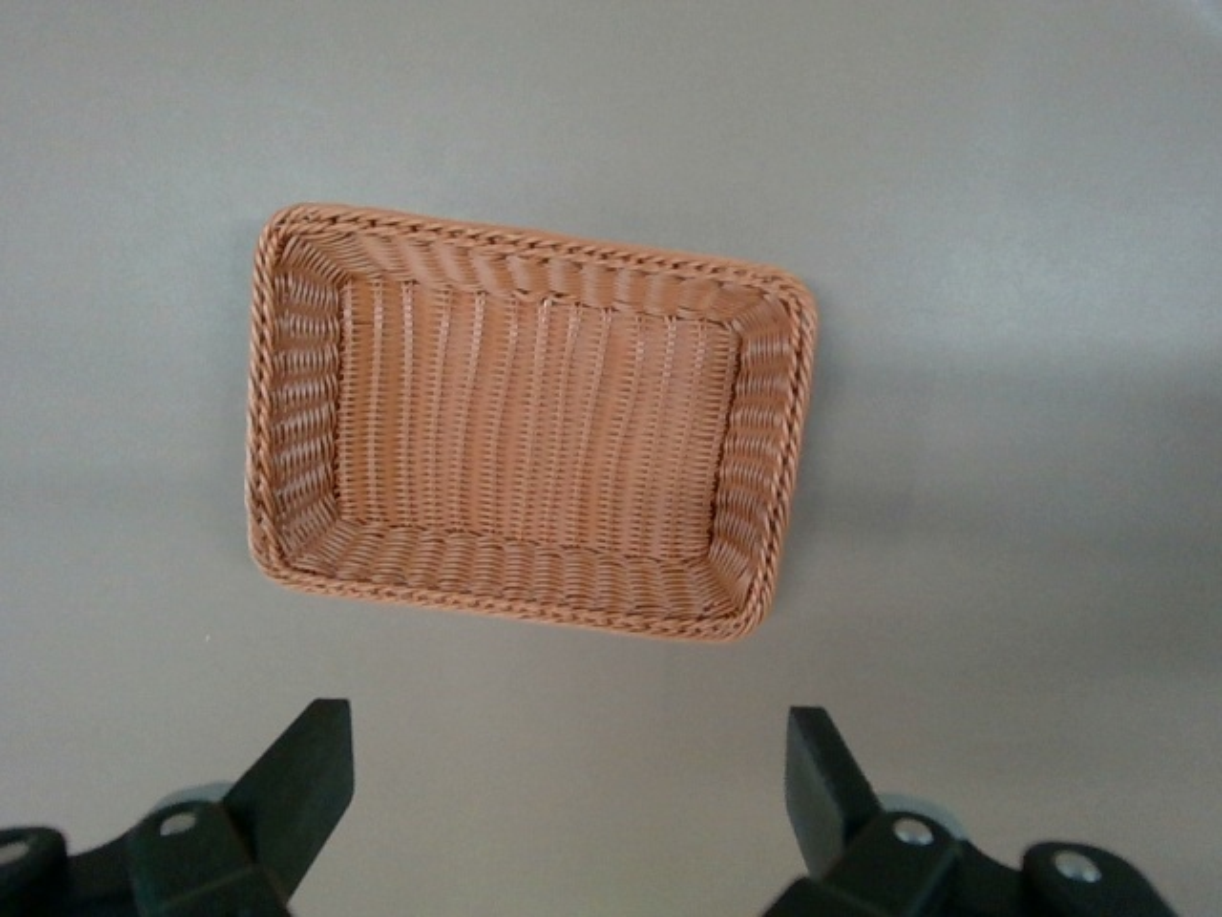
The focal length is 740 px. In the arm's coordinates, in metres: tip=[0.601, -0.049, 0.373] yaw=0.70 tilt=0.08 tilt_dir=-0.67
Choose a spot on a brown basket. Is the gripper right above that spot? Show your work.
Brown basket: pixel (510, 421)
Where the gripper would land: (594, 468)
Gap right in the image ≈ -0.058 m
Gap up in the image ≈ 0.036 m
Image right, in the arm's axes = (cos(yaw), sin(yaw)) = (cos(0.70), sin(0.70)) = (0.765, 0.644)
Image up, in the arm's axes = (-sin(yaw), cos(yaw)) = (-0.644, 0.765)
Move = gap right × image right + gap up × image up = -0.058 × (0.765, 0.644) + 0.036 × (-0.644, 0.765) = (-0.068, -0.010) m
Goal = tip + move = (0.601, -0.049) + (-0.068, -0.010) = (0.533, -0.059) m
Distance to move = √((-0.068)² + (-0.010)²) = 0.069 m
Lined up (within 0.02 m)? 0.069 ≥ 0.02, so no
